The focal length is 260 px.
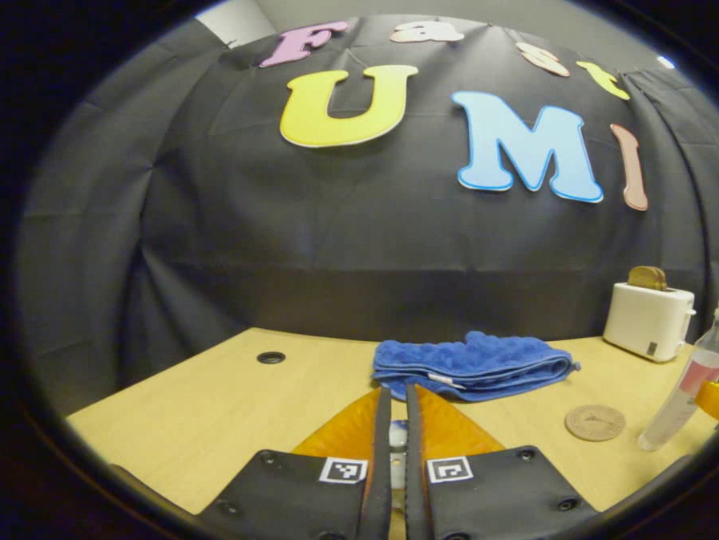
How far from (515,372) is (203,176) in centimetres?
83.2

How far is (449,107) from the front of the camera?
473 millimetres

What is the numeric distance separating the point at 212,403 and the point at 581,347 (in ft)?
2.296

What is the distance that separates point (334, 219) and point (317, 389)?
37.8 centimetres

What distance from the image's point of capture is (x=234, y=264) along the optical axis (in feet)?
1.919

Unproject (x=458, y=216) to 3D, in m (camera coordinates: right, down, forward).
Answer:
(0.198, -0.126, 0.485)

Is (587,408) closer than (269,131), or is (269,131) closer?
(587,408)

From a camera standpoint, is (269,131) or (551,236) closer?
(551,236)

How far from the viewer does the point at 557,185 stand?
40.8 cm

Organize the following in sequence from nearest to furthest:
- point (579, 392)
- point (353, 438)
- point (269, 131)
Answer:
point (353, 438) < point (579, 392) < point (269, 131)

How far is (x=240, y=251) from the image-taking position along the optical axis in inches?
22.68

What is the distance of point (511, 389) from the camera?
294 millimetres

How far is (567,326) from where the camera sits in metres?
0.440

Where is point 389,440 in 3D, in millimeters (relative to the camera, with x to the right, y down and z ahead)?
(9, 77, 81)

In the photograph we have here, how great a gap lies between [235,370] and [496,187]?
2.125ft

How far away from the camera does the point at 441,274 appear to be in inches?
19.63

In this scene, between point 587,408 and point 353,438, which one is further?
point 587,408

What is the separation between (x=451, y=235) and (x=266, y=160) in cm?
47.1

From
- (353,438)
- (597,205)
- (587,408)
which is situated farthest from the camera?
(597,205)

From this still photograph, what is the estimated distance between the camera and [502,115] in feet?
1.405

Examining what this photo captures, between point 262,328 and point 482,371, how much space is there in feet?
1.755

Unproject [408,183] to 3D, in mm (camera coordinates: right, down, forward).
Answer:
(98, -208, 505)

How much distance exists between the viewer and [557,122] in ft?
1.267
